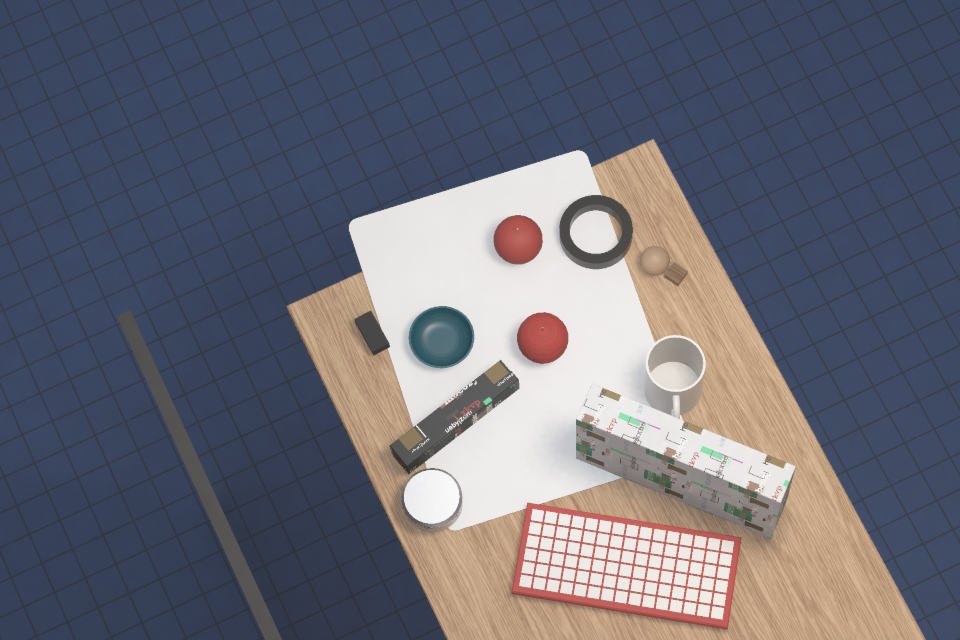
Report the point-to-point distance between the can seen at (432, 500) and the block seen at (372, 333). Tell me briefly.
Roughly 1 foot in a straight line.
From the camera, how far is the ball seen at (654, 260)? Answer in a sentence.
Its depth is about 13 feet.
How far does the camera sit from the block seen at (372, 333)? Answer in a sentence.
I'd estimate 13 feet.
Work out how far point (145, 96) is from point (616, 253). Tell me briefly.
Roughly 4 feet in a straight line.
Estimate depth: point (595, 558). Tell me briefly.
Estimated at 12 feet.
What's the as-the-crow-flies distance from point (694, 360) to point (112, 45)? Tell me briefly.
Somewhere around 5 feet.
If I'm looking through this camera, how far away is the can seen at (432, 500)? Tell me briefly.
Maybe 12 feet.
